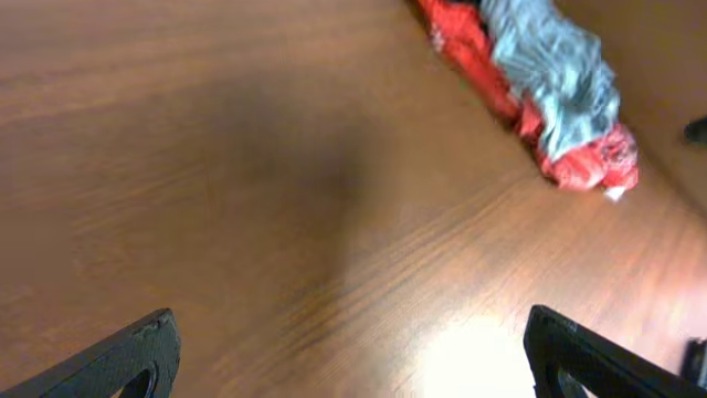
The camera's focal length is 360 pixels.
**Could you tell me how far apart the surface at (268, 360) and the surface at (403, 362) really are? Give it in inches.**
4.7

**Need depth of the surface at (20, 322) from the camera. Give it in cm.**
22.4

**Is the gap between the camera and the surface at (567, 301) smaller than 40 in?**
yes

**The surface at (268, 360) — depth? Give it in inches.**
10.8

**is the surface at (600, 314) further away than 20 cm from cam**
yes

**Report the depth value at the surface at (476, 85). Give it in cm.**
56.6

